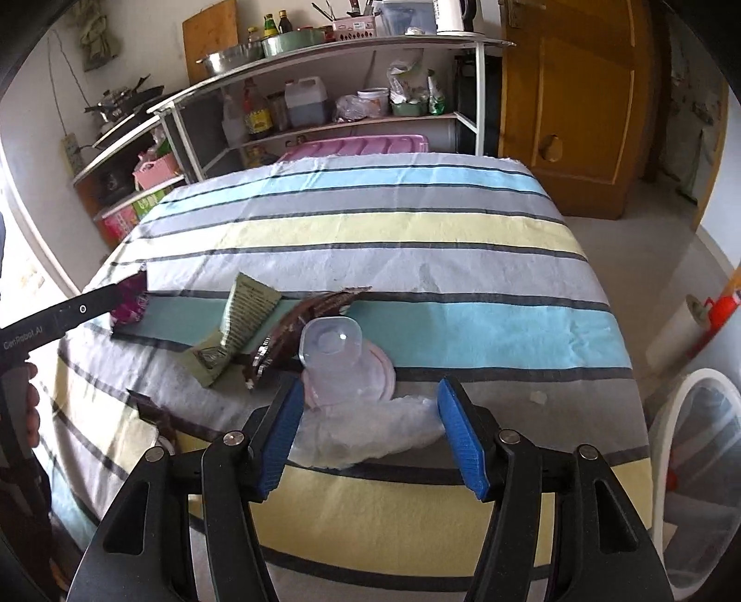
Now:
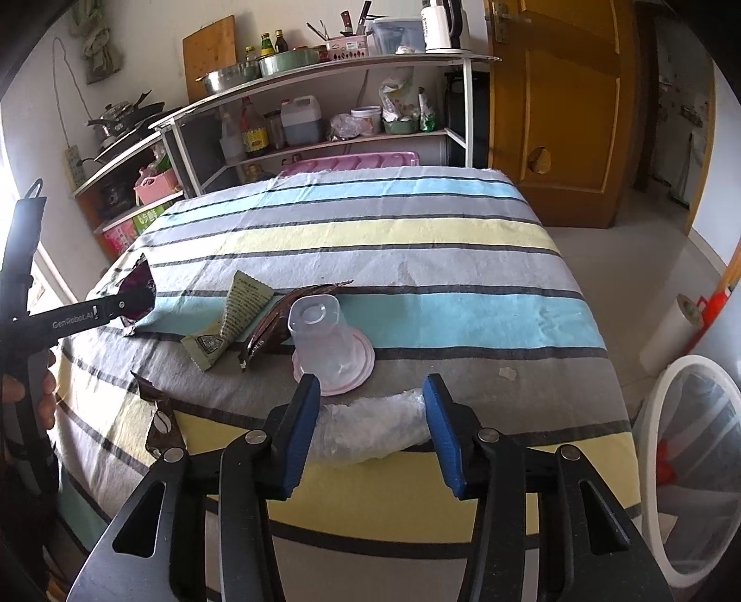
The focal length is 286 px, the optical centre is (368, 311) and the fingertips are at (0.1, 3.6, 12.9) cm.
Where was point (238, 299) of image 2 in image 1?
[241, 306]
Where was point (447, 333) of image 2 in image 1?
[475, 350]
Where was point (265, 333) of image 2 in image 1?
[273, 350]
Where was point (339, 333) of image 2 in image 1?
[361, 362]
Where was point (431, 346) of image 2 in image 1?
[458, 366]
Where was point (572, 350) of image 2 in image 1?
[601, 371]
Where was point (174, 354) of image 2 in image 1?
[173, 366]
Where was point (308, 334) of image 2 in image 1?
[325, 361]
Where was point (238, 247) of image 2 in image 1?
[240, 241]
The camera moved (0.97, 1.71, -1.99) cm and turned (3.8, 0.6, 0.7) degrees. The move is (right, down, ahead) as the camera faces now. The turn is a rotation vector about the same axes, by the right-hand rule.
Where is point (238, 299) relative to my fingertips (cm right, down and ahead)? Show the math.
Same point in image 1: (241, 306)
Lens distortion: small
Corrected for the turn = (241, 306) rotated by (-3.8, -0.6, -0.7) degrees = (237, 327)
Shift in y = 327 − 299 = 28 px
Pixels from centre = 327 − 311 = 16 px
Depth = (focal length × move down − pixels from centre × move ahead) ÷ shift = (286 × 1.71 − 16 × (-1.99)) ÷ 28 = (489.06 − (-31.84)) ÷ 28 = 520.9 ÷ 28 = 18.6 cm
Right of the camera ≈ -9.1 cm
Down from the camera ≈ -0.9 cm
From the fingertips = (right, down, depth) − fingertips = (-9.1, -0.9, 18.6) − (0.1, 3.6, 12.9) = (-9.2, -4.5, 5.7) cm
Between the fingers? no
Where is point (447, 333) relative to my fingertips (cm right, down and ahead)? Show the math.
Same point in image 1: (475, 350)
Lens distortion: small
Corrected for the turn = (475, 350) rotated by (-3.8, -0.6, -0.7) degrees = (473, 368)
Shift in y = 368 − 333 = 35 px
Pixels from centre = 368 − 311 = 57 px
Depth = (focal length × move down − pixels from centre × move ahead) ÷ shift = (286 × 1.71 − 57 × (-1.99)) ÷ 35 = (489.06 − (-113.43)) ÷ 35 = 602.49 ÷ 35 = 17.2 cm
Right of the camera ≈ 4.9 cm
Down from the camera ≈ 1.3 cm
From the fingertips = (right, down, depth) − fingertips = (4.9, 1.3, 17.2) − (0.1, 3.6, 12.9) = (4.8, -2.3, 4.3) cm
Between the fingers? no
